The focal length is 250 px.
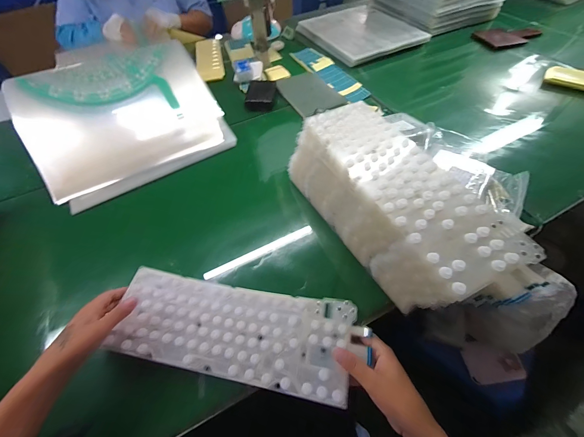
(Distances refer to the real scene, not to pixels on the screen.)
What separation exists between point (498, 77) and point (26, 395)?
5.337 feet

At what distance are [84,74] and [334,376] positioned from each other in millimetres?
824

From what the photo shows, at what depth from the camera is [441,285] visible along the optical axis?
0.28 m

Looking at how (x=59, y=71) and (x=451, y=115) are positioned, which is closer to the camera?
(x=59, y=71)

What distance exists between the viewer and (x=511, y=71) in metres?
1.02

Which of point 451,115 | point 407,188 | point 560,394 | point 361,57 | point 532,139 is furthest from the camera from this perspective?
point 451,115

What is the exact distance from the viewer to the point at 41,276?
0.55 meters

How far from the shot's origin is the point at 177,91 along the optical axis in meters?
0.63

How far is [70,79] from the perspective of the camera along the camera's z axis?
58.6cm

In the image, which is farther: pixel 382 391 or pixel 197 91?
pixel 197 91

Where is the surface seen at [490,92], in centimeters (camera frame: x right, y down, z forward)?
(86.1, -54.9, 107.9)

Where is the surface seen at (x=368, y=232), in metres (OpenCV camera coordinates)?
(0.117, 0.022, 0.380)

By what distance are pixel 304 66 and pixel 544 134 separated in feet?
3.00

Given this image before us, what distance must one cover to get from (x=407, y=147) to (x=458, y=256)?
18.3 cm

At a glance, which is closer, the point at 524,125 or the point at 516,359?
the point at 516,359

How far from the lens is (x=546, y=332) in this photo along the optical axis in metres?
0.50

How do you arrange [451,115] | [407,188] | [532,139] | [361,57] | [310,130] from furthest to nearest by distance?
[451,115] > [532,139] > [361,57] > [310,130] > [407,188]

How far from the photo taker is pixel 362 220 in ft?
1.25

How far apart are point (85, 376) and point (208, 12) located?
138.9 cm

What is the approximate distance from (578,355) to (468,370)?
320mm

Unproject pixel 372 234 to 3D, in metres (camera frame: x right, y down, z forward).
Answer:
(0.120, 0.024, 0.370)

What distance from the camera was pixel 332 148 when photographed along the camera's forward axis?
388 millimetres

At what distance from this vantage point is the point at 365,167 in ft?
1.19
